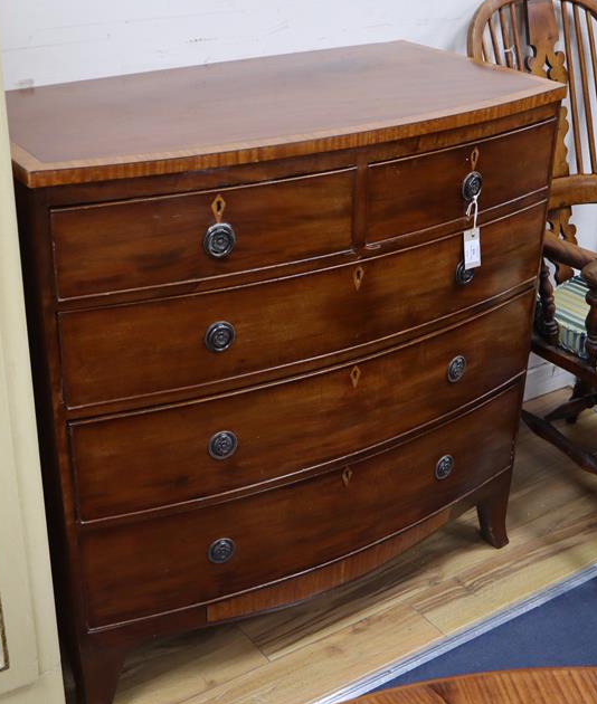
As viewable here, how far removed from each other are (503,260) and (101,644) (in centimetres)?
111

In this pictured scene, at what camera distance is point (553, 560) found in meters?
2.61

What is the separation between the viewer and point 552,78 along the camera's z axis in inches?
108

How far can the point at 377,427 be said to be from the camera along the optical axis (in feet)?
6.93

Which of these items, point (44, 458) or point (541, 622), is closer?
point (44, 458)

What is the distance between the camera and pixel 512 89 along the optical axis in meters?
2.08

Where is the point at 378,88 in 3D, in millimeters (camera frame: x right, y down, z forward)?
(157, -517, 2077)

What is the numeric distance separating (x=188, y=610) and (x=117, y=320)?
0.65m

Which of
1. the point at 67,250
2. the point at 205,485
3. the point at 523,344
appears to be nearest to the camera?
the point at 67,250

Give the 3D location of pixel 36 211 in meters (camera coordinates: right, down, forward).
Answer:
(-0.40, -0.22, 1.62)

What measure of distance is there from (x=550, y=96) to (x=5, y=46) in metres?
1.07

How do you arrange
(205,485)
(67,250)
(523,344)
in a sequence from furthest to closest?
(523,344) > (205,485) > (67,250)

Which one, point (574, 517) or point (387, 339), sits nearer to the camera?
point (387, 339)

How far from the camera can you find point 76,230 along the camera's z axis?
5.41 feet

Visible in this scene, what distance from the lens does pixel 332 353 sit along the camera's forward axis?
197 cm

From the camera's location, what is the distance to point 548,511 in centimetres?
279

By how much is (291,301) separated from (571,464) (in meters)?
1.44

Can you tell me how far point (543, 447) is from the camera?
308cm

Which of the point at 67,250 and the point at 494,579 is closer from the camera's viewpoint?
the point at 67,250

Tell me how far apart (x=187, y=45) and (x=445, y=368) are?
34.6 inches

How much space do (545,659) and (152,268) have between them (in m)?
1.27

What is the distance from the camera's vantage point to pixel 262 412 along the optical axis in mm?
1935

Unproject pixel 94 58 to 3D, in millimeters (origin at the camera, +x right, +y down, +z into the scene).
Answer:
(-415, -597, 2153)
